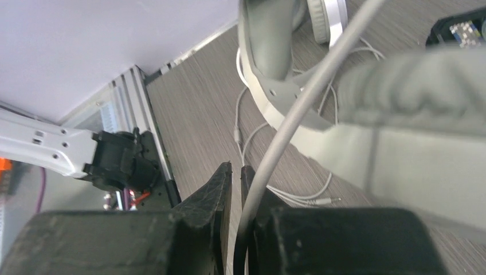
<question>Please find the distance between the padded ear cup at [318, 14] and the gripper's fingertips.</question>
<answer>13.5 inches.</answer>
